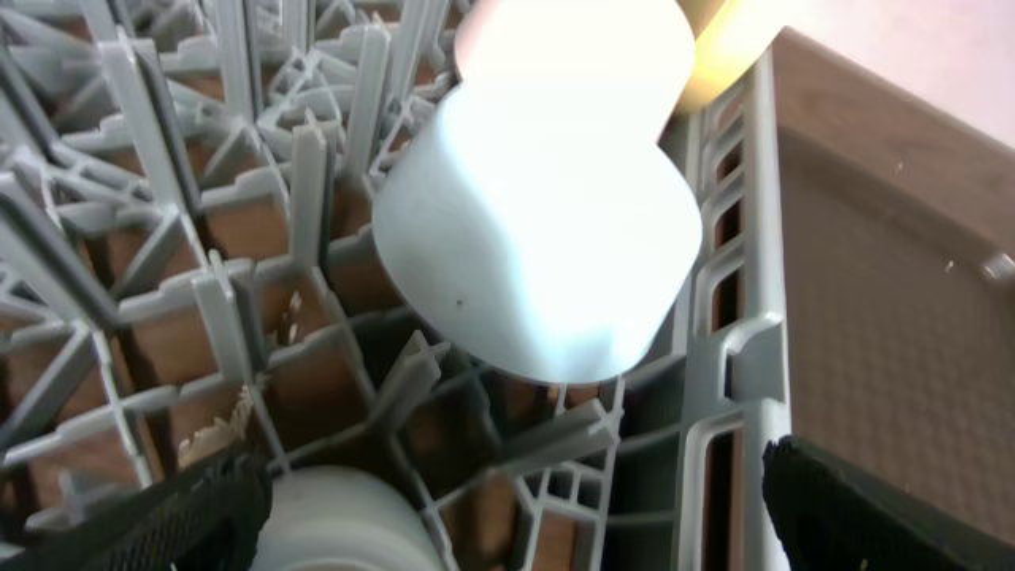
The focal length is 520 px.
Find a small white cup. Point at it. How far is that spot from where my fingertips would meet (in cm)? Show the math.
Where the fingertips would meet: at (506, 469), depth: about 9.5 cm
Small white cup: at (536, 216), depth: about 14.2 cm
Forward = object depth - fingertip depth = 14.2 - 9.5 = 4.7 cm
Right of the fingertips: about 0.8 cm
Down from the fingertips: about -5.3 cm
Total distance = sqrt(forward^2 + right^2 + down^2) = sqrt(4.7^2 + 0.8^2 + (-5.3)^2) = 7.1 cm
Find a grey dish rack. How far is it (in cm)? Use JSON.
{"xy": [608, 467], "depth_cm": 22.0}
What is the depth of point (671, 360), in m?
0.218
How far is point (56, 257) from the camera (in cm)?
14.3
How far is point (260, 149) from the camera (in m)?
0.225
